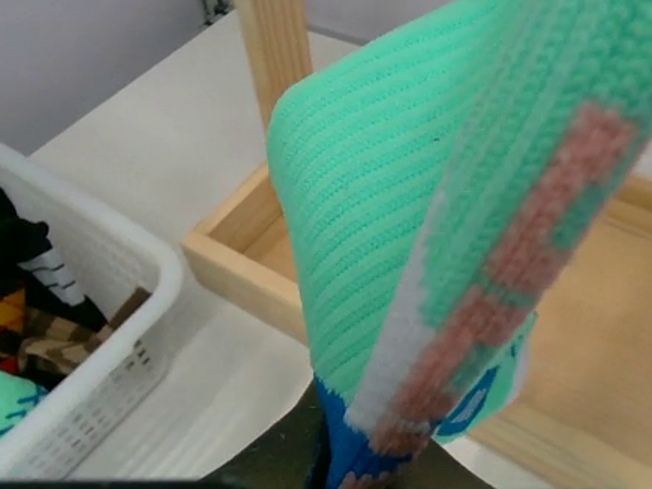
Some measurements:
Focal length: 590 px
Roughly how far is the spot at pixel (144, 459) from the spot at pixel (618, 156) in the actual scene? Roughly is fine. Answer: 40 centimeters
Locate any basket and estimate the distance from the camera (cm). Answer: (78, 405), 34 centimeters
The spot at pixel (231, 80): less than 90 centimeters from camera? Write 1 for yes and 0 for no. Answer: 1
